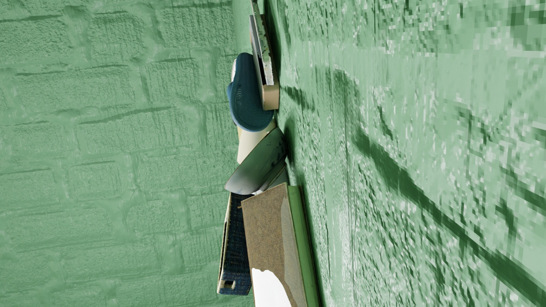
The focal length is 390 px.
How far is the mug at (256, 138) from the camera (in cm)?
84.6
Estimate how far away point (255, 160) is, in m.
0.663
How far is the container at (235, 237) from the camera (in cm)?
86.4
